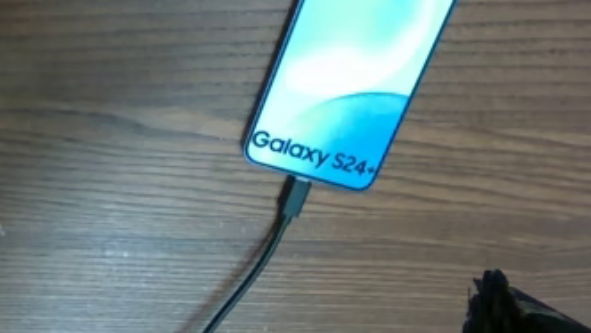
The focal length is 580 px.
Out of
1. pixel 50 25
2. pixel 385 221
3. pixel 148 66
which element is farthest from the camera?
pixel 385 221

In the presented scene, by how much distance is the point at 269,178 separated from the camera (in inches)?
12.54

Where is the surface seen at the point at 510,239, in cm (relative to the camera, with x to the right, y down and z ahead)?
(12.8, 4.3, 38.3)

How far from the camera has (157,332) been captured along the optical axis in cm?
33.9

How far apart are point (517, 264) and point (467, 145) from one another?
3.76 inches

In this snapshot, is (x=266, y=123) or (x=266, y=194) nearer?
(x=266, y=123)

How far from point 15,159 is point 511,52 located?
26.9 cm

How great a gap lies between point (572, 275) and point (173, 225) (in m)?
0.263

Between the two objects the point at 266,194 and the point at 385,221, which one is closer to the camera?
the point at 266,194

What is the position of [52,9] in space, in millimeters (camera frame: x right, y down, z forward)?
(-113, -72, 250)

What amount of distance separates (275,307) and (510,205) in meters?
0.153

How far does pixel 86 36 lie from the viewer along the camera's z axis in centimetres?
25.9

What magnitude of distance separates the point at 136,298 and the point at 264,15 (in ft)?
0.566

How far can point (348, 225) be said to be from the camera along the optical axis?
345 millimetres

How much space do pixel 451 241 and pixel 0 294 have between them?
26.2 centimetres

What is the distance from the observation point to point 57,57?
259 mm

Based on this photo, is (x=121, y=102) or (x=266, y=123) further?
(x=266, y=123)

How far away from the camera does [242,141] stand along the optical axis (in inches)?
12.00

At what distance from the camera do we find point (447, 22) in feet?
0.991

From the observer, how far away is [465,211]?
1.197 ft

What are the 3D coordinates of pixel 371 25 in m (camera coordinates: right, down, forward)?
(0.037, -0.070, 0.291)

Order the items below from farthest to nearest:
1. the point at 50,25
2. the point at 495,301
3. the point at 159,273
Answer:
the point at 159,273, the point at 50,25, the point at 495,301

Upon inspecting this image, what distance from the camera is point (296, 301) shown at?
0.357 metres
